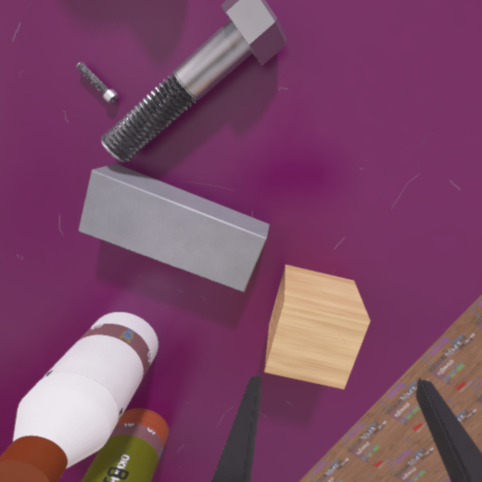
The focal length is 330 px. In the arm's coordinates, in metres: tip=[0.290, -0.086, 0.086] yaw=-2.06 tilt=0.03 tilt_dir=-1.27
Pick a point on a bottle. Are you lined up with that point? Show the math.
Bottle: at (78, 400)
Where the gripper would land: (310, 233)
Gap right in the picture ≈ -0.131 m
Gap up in the picture ≈ -0.070 m
Picture right, in the arm's axes = (cos(yaw), sin(yaw)) = (cos(-2.06), sin(-2.06)) = (-0.470, -0.883)
Picture up, in the arm's axes = (-sin(yaw), cos(yaw)) = (0.883, -0.470)
Move = gap right × picture right + gap up × picture up = -0.131 × (-0.470, -0.883) + (-0.070) × (0.883, -0.470) = (0.000, 0.149) m
Target = tip + move = (0.290, -0.086) + (0.000, 0.149) = (0.290, 0.063) m
Length of the move = √(0.000² + 0.149²) = 0.149 m
Lined up (within 0.02 m)? 0.149 ≥ 0.02, so no
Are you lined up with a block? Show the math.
Block: at (315, 327)
Where the gripper would land: (310, 233)
Gap right in the picture ≈ 0.001 m
Gap up in the picture ≈ -0.040 m
Picture right, in the arm's axes = (cos(yaw), sin(yaw)) = (cos(-2.06), sin(-2.06)) = (-0.470, -0.883)
Picture up, in the arm's axes = (-sin(yaw), cos(yaw)) = (0.883, -0.470)
Move = gap right × picture right + gap up × picture up = 0.001 × (-0.470, -0.883) + (-0.040) × (0.883, -0.470) = (-0.036, 0.018) m
Target = tip + move = (0.290, -0.086) + (-0.036, 0.018) = (0.254, -0.068) m
Length of the move = √((-0.036)² + 0.018²) = 0.040 m
Lined up (within 0.02 m)? 0.040 ≥ 0.02, so no
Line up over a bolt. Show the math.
Bolt: at (200, 71)
Where the gripper would land: (310, 233)
Gap right in the picture ≈ -0.063 m
Gap up in the picture ≈ 0.100 m
Picture right, in the arm's axes = (cos(yaw), sin(yaw)) = (cos(-2.06), sin(-2.06)) = (-0.470, -0.883)
Picture up, in the arm's axes = (-sin(yaw), cos(yaw)) = (0.883, -0.470)
Move = gap right × picture right + gap up × picture up = -0.063 × (-0.470, -0.883) + 0.100 × (0.883, -0.470) = (0.118, 0.009) m
Target = tip + move = (0.290, -0.086) + (0.118, 0.009) = (0.408, -0.077) m
Length of the move = √(0.118² + 0.009²) = 0.118 m
Lined up to begin with (within 0.02 m)? 0.118 ≥ 0.02, so no
